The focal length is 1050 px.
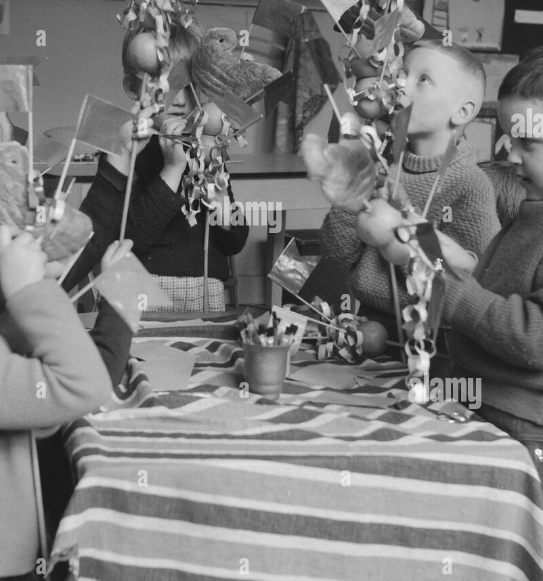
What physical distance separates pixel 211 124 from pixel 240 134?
0.05 m

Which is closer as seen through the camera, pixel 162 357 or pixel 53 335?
pixel 53 335

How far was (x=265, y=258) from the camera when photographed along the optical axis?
4569mm

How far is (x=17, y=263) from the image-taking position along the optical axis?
1.25 meters

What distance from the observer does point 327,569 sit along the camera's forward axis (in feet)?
4.09

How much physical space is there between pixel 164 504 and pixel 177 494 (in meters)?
0.02

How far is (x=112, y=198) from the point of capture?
2.16 m

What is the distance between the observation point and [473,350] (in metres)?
1.47

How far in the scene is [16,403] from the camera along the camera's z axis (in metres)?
1.21

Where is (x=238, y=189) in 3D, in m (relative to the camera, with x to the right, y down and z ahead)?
(-0.14, -0.43, 4.43)

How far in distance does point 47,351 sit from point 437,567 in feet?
1.71

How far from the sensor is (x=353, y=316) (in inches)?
65.7

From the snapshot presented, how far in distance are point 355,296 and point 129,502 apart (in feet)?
2.35

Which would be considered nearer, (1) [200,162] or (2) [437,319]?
(2) [437,319]

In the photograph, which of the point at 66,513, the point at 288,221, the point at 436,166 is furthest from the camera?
the point at 288,221

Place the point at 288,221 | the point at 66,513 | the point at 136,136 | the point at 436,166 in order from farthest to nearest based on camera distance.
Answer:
the point at 288,221
the point at 436,166
the point at 136,136
the point at 66,513

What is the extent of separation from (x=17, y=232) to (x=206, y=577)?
47cm

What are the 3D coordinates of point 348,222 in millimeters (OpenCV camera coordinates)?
(132, -117, 1798)

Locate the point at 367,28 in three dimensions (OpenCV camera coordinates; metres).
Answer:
(0.14, -0.38, 1.51)

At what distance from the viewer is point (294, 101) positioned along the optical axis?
4808 mm

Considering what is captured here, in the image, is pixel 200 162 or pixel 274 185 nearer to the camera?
pixel 200 162

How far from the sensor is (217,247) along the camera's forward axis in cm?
236

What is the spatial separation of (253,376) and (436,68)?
2.09 ft
